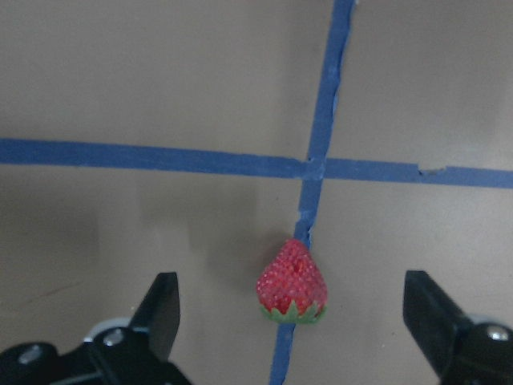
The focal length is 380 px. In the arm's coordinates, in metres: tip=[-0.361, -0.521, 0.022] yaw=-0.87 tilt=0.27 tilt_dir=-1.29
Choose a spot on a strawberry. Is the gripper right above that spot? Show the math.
Strawberry: pixel (291, 286)
Going straight down, the gripper lands at: (289, 281)
Gap right in the picture ≈ 0.000 m
Gap up in the picture ≈ -0.001 m
Picture right, in the arm's axes = (cos(yaw), sin(yaw)) = (cos(-0.87), sin(-0.87)) = (0.645, -0.764)
Picture up, in the arm's axes = (-sin(yaw), cos(yaw)) = (0.764, 0.645)
Move = gap right × picture right + gap up × picture up = 0.000 × (0.645, -0.764) + (-0.001) × (0.764, 0.645) = (-0.001, -0.001) m
Goal = tip + move = (-0.361, -0.521) + (-0.001, -0.001) = (-0.362, -0.522) m
Length of the move = √((-0.001)² + (-0.001)²) = 0.001 m
Lined up (within 0.02 m)? 0.001 < 0.02, so yes
